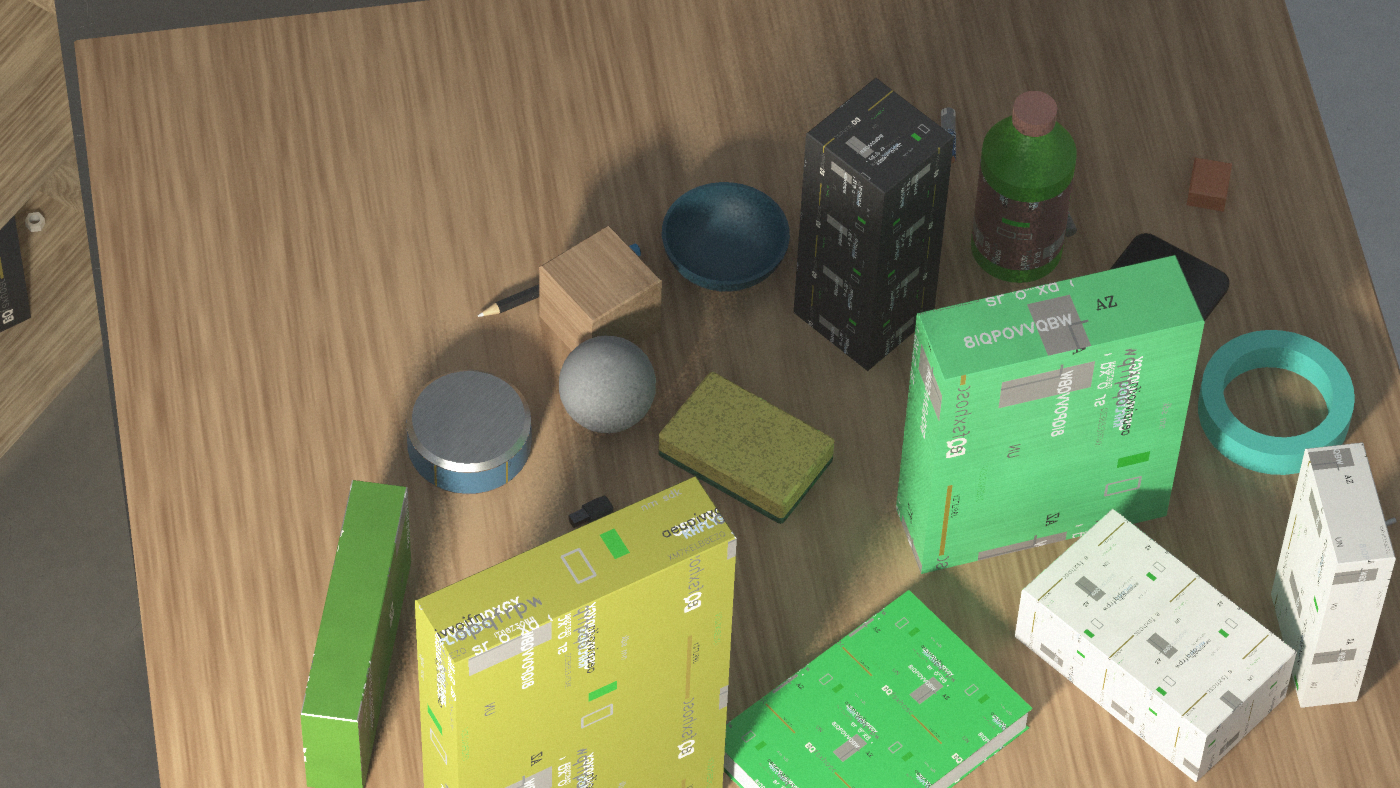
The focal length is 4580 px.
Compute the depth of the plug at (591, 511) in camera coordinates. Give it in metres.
3.10
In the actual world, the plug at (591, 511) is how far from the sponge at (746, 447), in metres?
0.11
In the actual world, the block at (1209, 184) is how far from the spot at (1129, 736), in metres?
0.45
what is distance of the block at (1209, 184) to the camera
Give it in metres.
3.27
